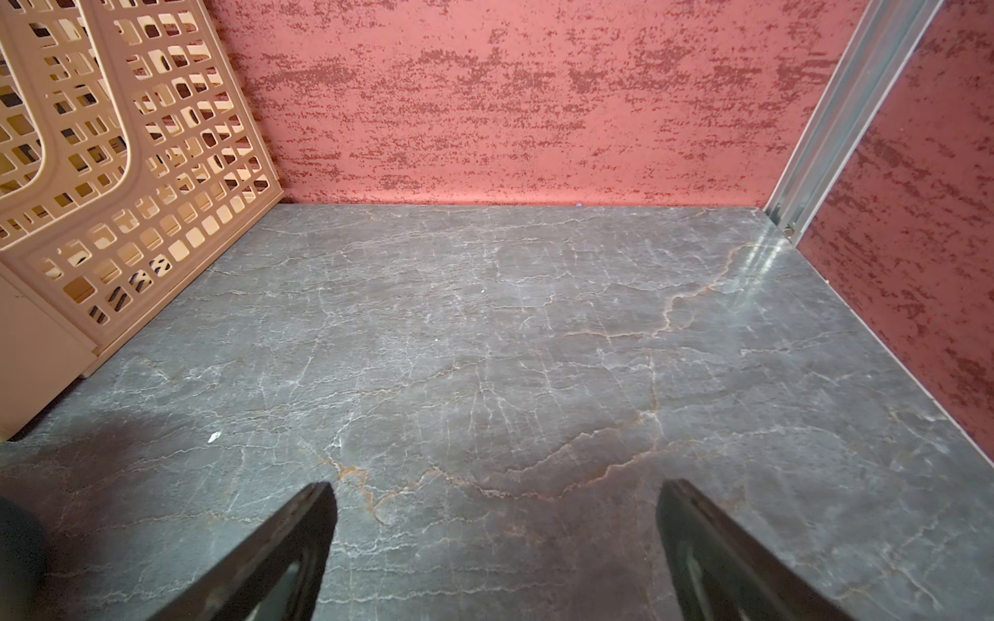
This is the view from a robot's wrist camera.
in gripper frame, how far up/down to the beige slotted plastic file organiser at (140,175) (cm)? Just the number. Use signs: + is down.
-5.0
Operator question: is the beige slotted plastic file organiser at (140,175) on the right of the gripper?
no
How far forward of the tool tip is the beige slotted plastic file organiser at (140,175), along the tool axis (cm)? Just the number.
22.9
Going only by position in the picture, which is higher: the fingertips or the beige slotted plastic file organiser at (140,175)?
the beige slotted plastic file organiser at (140,175)
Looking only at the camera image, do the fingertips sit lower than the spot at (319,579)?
no
